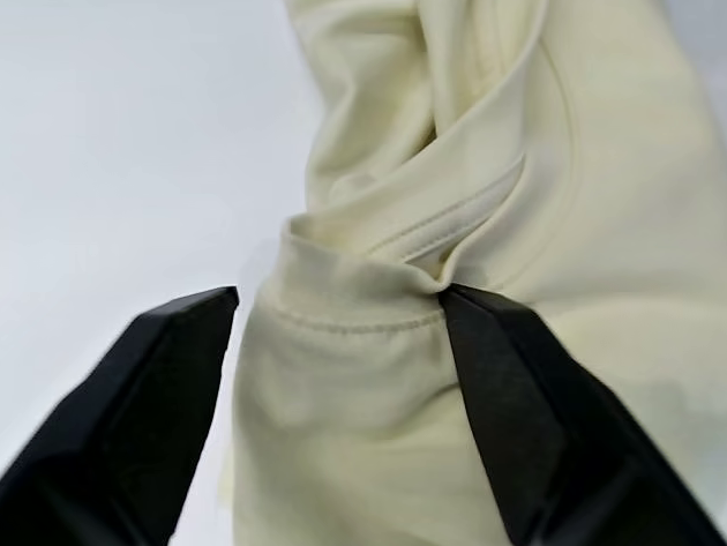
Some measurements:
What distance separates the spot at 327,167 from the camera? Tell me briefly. About 10.9 centimetres from the camera.
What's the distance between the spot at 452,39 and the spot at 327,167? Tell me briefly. Best guess: 5.1 centimetres.
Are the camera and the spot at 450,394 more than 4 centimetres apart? yes
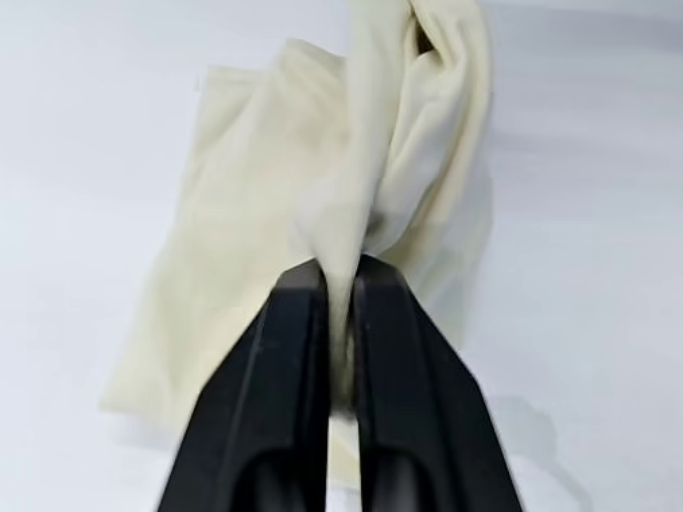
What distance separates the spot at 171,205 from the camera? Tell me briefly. About 23.6 centimetres from the camera.
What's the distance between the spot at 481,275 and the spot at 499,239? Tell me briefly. Best guess: 2.6 centimetres.
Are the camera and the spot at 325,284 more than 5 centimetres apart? yes
